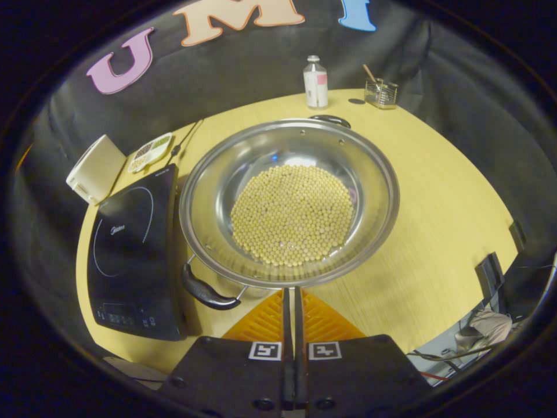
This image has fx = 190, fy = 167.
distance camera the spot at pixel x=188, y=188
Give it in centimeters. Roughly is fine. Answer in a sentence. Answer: Measured from the camera, the spot at pixel x=188, y=188 is 23 cm away.
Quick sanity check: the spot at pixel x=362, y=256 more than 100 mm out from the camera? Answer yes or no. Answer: Yes
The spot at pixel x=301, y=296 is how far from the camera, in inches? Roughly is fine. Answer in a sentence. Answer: The camera is separated from the spot at pixel x=301, y=296 by 5 in.
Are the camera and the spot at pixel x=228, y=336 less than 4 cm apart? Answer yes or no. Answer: No
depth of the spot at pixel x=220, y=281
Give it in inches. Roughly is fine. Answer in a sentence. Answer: From where the picture was taken, the spot at pixel x=220, y=281 is about 9 in away.
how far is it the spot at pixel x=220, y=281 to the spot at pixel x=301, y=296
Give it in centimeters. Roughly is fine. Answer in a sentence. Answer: The actual distance between the spot at pixel x=220, y=281 and the spot at pixel x=301, y=296 is close to 15 cm.
